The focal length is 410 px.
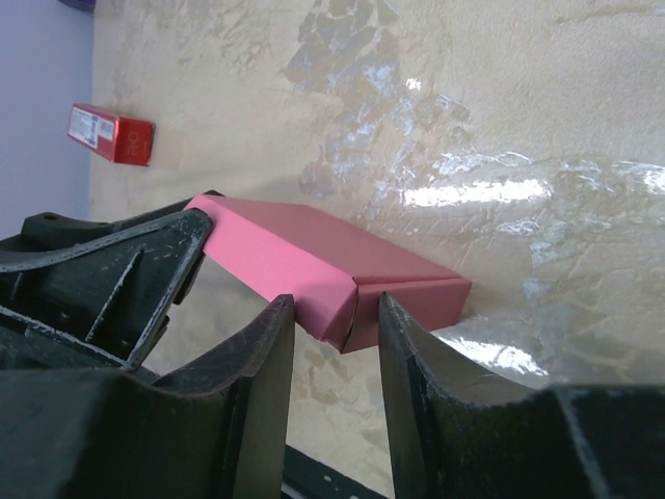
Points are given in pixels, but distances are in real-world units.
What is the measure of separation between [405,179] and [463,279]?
0.210 feet

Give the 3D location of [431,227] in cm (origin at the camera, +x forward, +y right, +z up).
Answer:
(21.1, 4.7, 1.5)

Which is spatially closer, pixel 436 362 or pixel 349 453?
pixel 436 362

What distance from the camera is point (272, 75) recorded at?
0.306 meters

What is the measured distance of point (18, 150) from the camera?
0.596 metres

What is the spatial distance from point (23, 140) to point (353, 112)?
1.967 feet

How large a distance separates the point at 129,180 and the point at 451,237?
0.448 m

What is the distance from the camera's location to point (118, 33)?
0.546 meters

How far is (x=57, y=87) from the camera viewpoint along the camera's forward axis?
0.627m

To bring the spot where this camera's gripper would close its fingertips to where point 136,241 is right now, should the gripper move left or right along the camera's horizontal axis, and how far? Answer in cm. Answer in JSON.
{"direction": "left", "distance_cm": 9.4}

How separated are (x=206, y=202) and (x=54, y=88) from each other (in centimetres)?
61.1

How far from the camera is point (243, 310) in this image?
328 millimetres

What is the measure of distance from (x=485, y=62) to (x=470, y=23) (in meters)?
0.023

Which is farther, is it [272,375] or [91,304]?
[91,304]

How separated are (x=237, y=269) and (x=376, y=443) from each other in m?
0.134

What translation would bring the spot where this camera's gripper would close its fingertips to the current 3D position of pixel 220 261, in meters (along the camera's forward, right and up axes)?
(0.034, -0.052, 0.015)

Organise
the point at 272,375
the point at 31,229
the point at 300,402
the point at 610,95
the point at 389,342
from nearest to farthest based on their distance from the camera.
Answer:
the point at 272,375
the point at 389,342
the point at 610,95
the point at 31,229
the point at 300,402

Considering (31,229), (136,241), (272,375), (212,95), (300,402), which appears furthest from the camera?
(212,95)

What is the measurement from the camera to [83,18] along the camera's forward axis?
0.648 meters

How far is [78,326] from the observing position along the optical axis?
0.190 meters

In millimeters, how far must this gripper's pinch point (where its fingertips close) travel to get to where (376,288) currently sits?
16

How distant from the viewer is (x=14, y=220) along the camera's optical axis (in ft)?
1.944

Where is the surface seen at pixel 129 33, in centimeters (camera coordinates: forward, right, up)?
(51.7, -27.1, 28.4)

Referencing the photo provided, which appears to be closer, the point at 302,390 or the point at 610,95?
the point at 610,95

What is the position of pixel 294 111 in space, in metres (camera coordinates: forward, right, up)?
(0.287, -0.033, 0.101)

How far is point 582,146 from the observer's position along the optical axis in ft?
0.535

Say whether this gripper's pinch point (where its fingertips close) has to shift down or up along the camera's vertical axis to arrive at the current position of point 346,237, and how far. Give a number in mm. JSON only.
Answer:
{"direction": "up", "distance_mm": 27}
